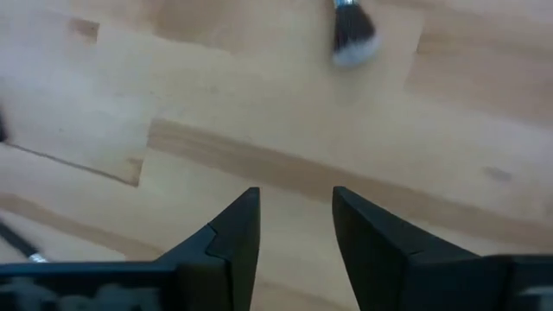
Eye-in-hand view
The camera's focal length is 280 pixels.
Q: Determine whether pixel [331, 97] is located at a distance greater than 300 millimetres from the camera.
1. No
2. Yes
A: 1
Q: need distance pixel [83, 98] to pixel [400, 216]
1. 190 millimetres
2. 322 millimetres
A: 1
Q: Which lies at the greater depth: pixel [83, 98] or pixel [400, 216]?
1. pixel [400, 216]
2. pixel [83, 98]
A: 2
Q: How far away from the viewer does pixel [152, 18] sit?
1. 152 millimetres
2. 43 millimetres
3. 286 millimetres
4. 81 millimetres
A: 1
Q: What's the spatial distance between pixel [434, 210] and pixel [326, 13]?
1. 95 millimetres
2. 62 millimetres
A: 1
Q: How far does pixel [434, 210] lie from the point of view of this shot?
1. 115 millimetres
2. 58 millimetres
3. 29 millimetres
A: 1
